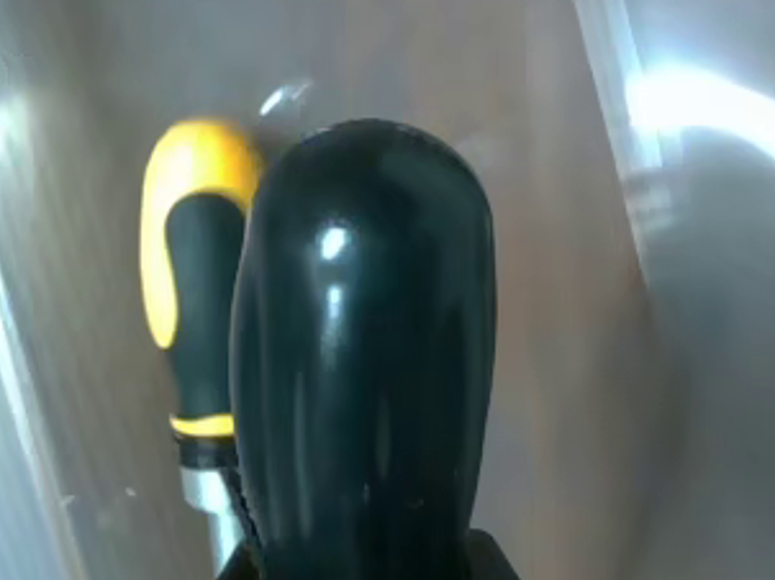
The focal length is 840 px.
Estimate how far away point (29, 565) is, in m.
0.20
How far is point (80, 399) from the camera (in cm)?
20.1
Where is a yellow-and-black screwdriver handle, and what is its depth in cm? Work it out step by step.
Location: (204, 168)
Endpoints: (177, 436), (207, 122)
Apparent span = sqrt((207 - 177)^2 + (436 - 122)^2) = 315 px
Physical span: about 6.6 cm
Depth = focal length * physical span / apparent span = 840 * 6.6 / 315 = 17.6 cm
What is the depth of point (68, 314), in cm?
19.9
